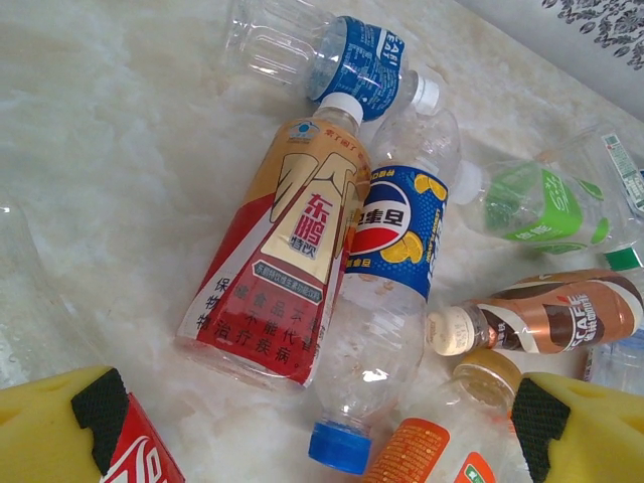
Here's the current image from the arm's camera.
<question>Interpolating halfway from the red-and-gold bottle at [287, 272] toward the red cola bottle at [141, 453], is the new point to the left or right of where you started?</question>
<answer>left</answer>
<question>If this photo were printed on thin paper and held up to a light, would the red cola bottle at [141, 453] look to the right or left of the red-and-gold bottle at [287, 272] when seen from the front?</question>
<answer>left</answer>
<question>In a top-to-bottom list of what's in the photo, would the red cola bottle at [141, 453] be placed ahead of the blue-labelled bottle at [387, 262]?</question>
<answer>no</answer>
<question>To grab the orange-labelled bottle at [433, 453], should the operator jog the gripper to the left or right, as seen in the camera image?</question>
<answer>right</answer>
